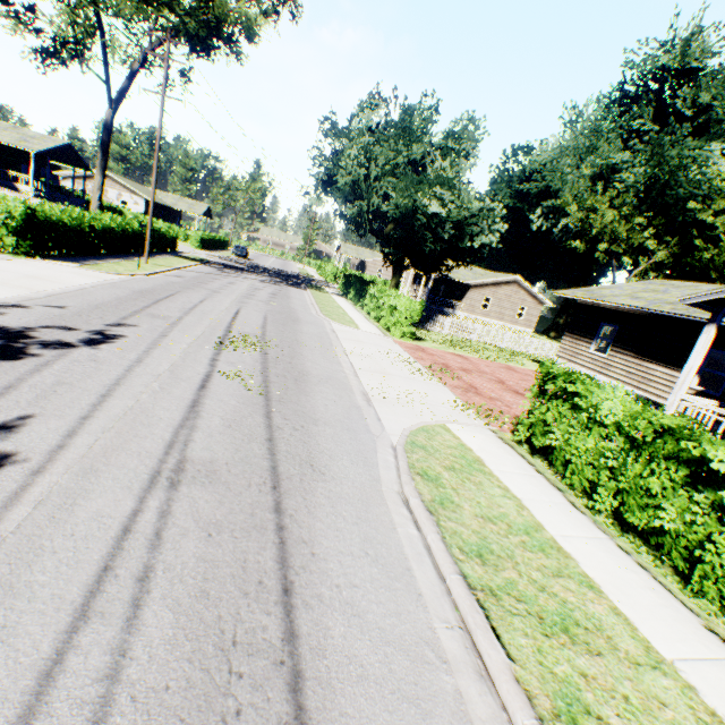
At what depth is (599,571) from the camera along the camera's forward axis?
4.88 m

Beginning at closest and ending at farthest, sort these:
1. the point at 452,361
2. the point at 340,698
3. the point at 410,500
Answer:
the point at 340,698, the point at 410,500, the point at 452,361

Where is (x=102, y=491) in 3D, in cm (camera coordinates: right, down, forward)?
(-296, 146, 412)

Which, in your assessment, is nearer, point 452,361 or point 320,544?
point 320,544

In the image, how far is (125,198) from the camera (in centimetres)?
5138

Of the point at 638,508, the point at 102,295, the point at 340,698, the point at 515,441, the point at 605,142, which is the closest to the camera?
the point at 340,698

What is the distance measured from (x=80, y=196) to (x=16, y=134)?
9.02 metres

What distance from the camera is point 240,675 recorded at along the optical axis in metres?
2.75

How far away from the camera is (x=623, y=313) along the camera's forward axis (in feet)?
56.7

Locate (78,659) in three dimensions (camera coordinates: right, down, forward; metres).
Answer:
(-2.02, 2.12, 2.58)

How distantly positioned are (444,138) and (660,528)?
23877 mm

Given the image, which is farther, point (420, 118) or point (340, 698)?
point (420, 118)

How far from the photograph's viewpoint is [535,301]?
4466cm

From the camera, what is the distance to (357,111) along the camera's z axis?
2323 cm

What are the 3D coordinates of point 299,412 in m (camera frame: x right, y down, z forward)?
(-1.28, 1.03, 7.40)

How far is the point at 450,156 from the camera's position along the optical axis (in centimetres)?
2269

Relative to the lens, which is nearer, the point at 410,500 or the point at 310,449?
the point at 410,500

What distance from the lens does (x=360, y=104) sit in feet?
71.2

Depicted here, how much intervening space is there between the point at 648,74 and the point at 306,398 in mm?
63317

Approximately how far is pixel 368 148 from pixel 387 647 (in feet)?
77.3

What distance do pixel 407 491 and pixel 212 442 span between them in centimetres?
309

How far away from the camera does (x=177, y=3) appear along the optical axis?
871 inches

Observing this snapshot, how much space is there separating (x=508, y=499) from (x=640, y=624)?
86.0 inches
